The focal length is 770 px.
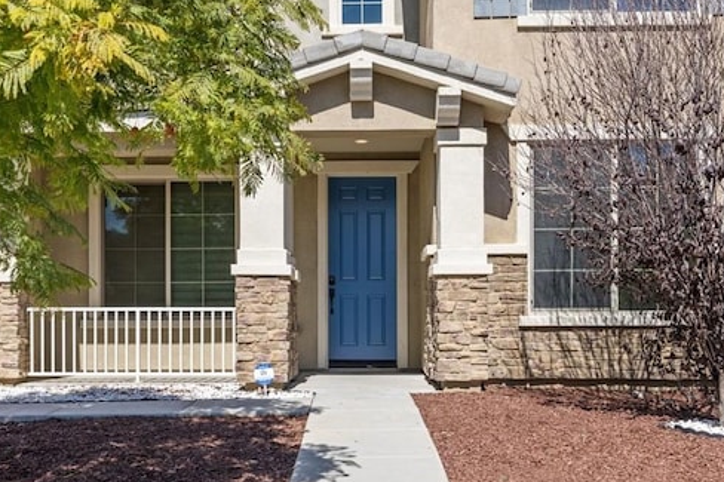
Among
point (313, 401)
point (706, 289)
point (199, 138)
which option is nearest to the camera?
point (199, 138)

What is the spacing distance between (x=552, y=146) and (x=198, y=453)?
4.85 metres

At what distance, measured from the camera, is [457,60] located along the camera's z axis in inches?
330

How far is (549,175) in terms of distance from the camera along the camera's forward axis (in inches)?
339

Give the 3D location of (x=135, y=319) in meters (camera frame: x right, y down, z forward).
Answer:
(-2.91, 1.01, 9.79)

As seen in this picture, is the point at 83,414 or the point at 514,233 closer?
the point at 83,414

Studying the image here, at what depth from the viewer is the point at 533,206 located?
8982 mm

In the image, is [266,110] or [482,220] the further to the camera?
[482,220]

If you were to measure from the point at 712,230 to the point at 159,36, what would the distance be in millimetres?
5324

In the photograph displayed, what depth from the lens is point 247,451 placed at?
19.9 feet

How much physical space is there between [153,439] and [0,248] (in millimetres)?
2855

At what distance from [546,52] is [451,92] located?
1472 millimetres

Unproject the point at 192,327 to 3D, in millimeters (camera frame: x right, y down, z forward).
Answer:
(-2125, 1076, 9552)

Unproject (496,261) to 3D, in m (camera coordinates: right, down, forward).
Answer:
(1.55, 0.24, 8.93)

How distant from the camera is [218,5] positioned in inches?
175

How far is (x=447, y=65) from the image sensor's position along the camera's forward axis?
328 inches

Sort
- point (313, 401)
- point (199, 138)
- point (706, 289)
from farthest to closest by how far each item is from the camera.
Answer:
1. point (313, 401)
2. point (706, 289)
3. point (199, 138)

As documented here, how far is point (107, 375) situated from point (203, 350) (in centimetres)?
128

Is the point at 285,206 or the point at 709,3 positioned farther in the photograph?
the point at 285,206

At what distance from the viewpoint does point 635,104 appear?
7210 millimetres

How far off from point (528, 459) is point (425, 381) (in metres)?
3.66

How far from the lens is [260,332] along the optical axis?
8.52m

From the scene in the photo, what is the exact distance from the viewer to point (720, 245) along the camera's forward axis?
6729 mm
